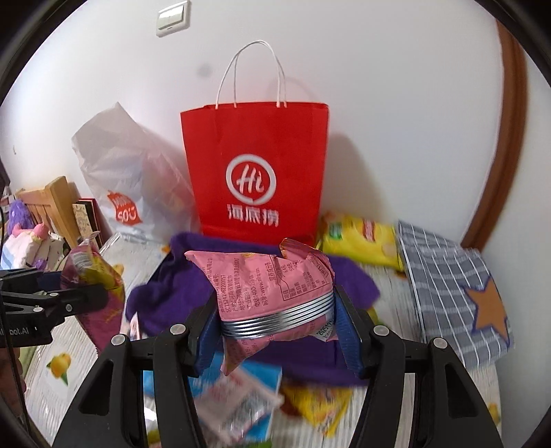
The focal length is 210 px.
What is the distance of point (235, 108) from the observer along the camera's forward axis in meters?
0.252

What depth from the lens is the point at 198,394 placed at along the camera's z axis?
15.1cm

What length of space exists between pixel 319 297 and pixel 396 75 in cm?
43.1

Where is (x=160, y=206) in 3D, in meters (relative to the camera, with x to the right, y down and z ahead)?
(-0.228, -0.053, 0.358)

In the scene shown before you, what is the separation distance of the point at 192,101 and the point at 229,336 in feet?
1.510

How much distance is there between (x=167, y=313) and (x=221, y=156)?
263 mm

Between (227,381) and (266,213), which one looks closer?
(227,381)

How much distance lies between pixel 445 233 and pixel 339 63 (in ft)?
1.608

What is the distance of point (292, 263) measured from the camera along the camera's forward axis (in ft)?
0.327

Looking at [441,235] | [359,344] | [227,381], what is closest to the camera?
[359,344]

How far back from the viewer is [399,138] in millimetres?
351

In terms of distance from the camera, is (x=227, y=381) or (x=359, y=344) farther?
(x=227, y=381)

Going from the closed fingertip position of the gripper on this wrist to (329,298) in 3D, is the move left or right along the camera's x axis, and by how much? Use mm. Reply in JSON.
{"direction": "right", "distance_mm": 22}

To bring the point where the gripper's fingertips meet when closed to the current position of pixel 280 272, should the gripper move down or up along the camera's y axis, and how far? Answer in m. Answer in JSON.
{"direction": "up", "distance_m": 0.019}

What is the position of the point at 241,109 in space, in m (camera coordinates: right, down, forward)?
(-0.053, -0.172, 0.251)

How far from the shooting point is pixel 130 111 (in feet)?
1.237

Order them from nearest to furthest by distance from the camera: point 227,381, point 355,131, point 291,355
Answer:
point 227,381 < point 291,355 < point 355,131

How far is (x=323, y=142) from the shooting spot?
0.848 ft

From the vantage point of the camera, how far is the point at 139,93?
0.347m

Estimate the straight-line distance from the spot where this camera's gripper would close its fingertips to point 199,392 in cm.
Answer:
14.3

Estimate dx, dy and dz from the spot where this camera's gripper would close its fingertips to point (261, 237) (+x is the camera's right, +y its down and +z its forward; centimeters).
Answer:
(-3.4, -3.1, 25.6)

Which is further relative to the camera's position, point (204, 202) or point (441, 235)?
point (441, 235)

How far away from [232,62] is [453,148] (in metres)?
0.501

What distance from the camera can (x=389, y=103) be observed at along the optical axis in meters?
0.313

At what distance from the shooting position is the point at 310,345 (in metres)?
0.262

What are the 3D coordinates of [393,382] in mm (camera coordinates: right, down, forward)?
(34, 44, 45)

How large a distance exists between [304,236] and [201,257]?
10.81 inches
